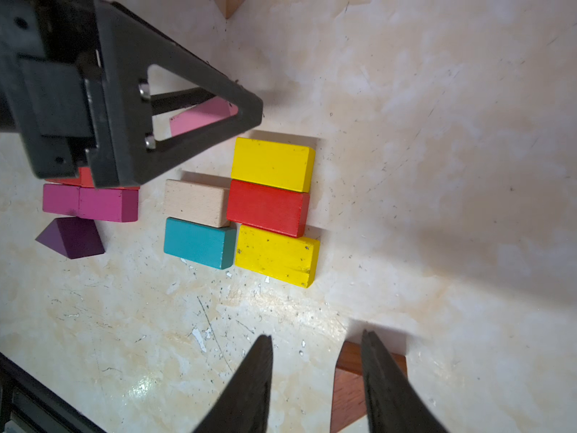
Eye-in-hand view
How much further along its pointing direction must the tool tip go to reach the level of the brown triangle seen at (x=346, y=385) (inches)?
1.0
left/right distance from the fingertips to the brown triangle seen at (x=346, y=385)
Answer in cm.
right 1.8
